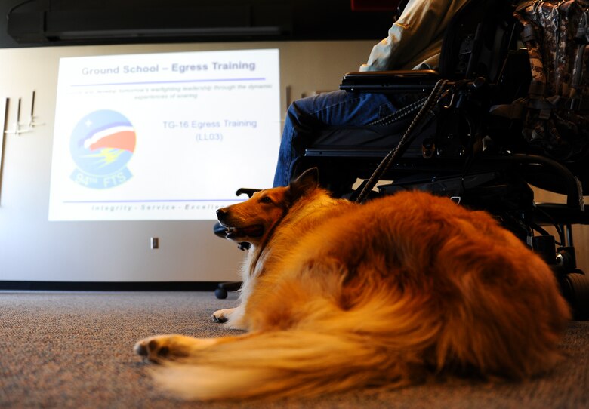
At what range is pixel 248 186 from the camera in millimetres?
4746

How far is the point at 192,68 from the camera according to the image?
4.89 meters

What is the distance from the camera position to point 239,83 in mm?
4832

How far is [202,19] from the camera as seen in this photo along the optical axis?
15.7 feet

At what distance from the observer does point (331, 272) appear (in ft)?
2.99

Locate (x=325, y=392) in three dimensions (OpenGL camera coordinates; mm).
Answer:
(46, -276, -726)

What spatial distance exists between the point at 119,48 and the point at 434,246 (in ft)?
16.0

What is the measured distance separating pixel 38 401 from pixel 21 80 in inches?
209

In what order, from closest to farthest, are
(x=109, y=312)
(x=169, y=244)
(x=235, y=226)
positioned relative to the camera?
(x=235, y=226) → (x=109, y=312) → (x=169, y=244)

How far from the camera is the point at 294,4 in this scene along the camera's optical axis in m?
5.02

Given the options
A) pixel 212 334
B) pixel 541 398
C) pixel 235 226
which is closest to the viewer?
pixel 541 398

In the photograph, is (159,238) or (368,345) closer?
(368,345)

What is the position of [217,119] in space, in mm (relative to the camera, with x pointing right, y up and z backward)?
(-748, 829, -4832)

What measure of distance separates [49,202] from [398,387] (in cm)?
502

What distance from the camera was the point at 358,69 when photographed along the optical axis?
498 centimetres

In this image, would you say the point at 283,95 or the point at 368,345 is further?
the point at 283,95

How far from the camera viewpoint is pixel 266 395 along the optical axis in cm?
70

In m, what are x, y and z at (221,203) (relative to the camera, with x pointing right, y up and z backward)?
(-0.70, 0.01, -4.79)

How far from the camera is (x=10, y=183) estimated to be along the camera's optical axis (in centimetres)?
512

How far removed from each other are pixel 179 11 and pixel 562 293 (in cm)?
434

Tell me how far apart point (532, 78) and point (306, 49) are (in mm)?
3873

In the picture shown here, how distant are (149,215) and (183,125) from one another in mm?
941

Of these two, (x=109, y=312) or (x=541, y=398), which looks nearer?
(x=541, y=398)
